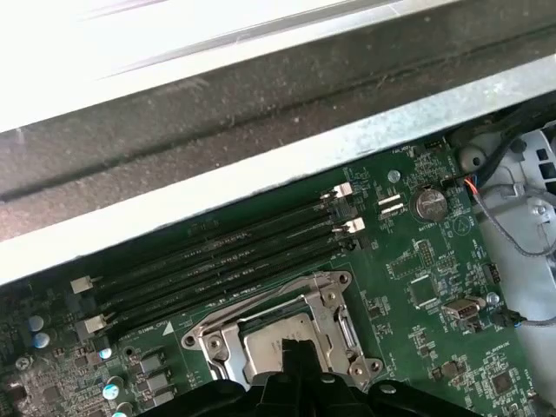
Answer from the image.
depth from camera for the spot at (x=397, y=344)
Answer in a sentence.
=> That's 8.1 inches.
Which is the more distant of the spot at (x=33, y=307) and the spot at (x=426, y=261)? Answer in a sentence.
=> The spot at (x=426, y=261) is more distant.
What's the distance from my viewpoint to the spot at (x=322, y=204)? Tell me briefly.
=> 7.9 inches or so.
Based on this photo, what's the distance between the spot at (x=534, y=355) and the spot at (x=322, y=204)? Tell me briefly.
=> Around 7.4 inches, point to point.
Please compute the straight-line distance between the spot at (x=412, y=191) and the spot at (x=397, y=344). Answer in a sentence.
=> It's about 3.7 inches.
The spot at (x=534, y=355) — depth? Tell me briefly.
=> 9.3 inches from the camera.
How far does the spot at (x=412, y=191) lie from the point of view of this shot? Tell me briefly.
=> About 8.4 inches from the camera.
